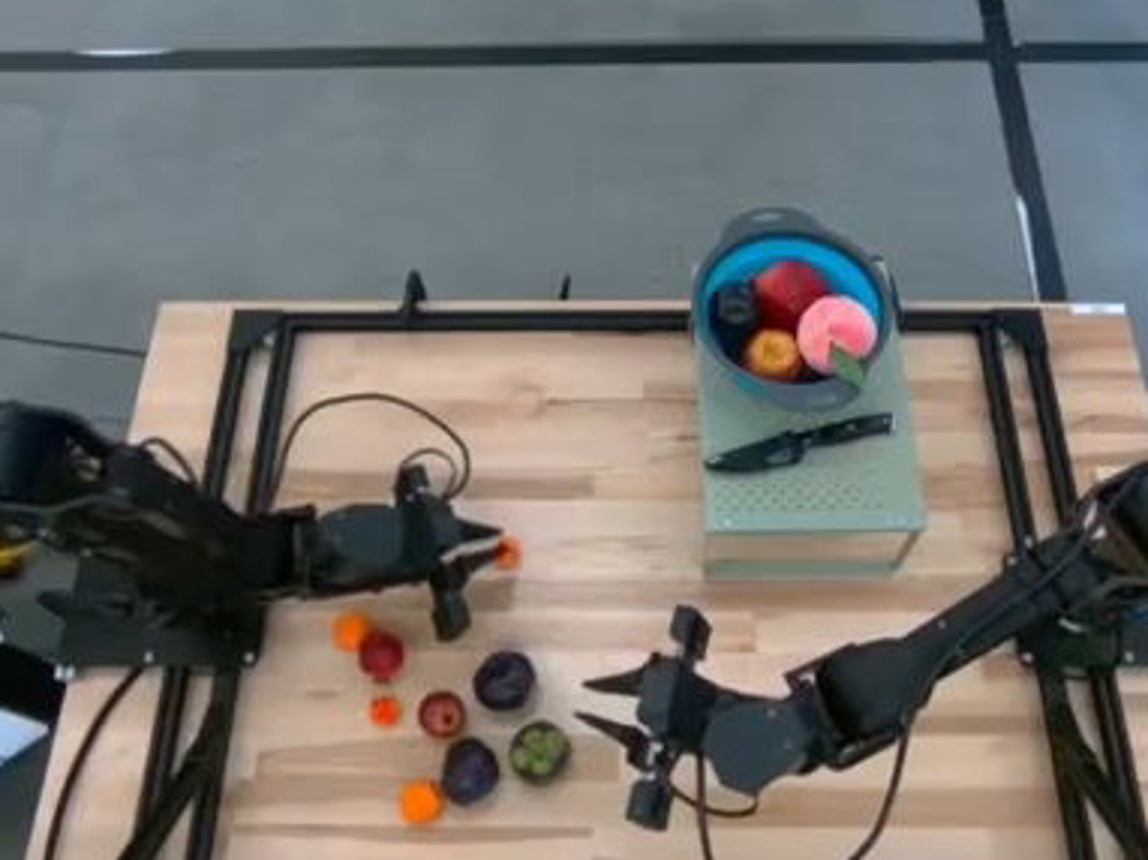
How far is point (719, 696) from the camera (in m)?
0.769
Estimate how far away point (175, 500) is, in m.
0.761
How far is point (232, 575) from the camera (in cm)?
85.5
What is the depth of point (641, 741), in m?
0.789
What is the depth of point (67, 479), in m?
0.736
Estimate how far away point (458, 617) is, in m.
0.931
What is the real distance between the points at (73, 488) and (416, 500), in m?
0.290
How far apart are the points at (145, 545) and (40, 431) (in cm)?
16.9
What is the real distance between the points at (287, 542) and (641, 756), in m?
0.382
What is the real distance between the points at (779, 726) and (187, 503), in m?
0.497
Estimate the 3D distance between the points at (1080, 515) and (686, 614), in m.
0.317
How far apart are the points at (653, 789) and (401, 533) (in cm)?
35.2
